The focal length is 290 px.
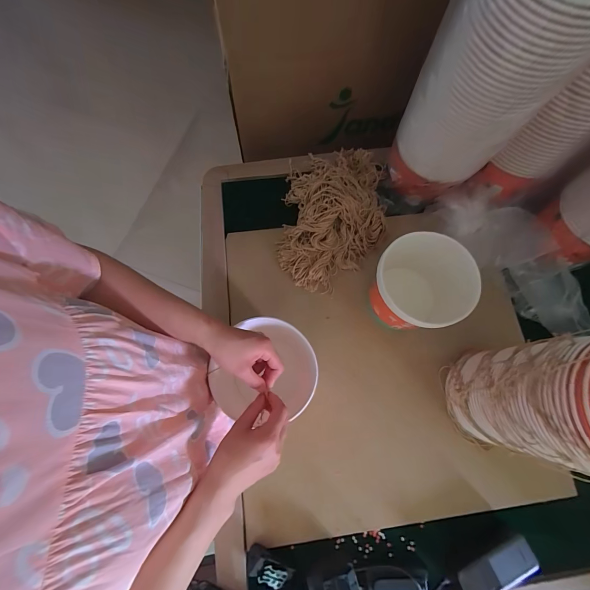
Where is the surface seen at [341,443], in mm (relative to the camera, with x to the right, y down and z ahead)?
(89, 283, 560)

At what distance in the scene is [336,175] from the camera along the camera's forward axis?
24.03 inches

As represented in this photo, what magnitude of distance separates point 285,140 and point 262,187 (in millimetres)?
210

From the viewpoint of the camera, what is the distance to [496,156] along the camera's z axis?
519 millimetres

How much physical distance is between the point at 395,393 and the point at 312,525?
0.904ft

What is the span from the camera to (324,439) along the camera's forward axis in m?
0.565

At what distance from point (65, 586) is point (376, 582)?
49.2 cm

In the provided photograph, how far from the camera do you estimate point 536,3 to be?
0.279m

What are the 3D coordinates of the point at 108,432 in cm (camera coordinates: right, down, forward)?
(-15.3, 11.2, 24.1)

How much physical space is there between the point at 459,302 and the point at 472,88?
0.342 m

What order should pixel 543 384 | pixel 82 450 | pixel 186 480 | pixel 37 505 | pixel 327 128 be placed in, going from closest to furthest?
pixel 37 505, pixel 82 450, pixel 186 480, pixel 543 384, pixel 327 128

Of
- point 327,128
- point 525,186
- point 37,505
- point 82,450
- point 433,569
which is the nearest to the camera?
point 37,505

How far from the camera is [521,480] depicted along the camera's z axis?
0.532 m

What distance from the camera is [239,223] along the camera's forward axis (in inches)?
27.49

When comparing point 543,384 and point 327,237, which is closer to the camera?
point 543,384

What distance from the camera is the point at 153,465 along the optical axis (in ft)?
0.926

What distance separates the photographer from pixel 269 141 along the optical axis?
810 mm

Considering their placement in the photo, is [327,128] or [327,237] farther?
[327,128]

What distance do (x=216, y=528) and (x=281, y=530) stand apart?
0.782 feet

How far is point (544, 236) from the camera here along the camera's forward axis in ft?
1.896

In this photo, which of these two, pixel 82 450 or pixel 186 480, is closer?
pixel 82 450

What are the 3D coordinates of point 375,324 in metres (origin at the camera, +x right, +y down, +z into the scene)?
(0.167, 0.060, 0.606)

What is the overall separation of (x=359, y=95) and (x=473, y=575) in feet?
3.055
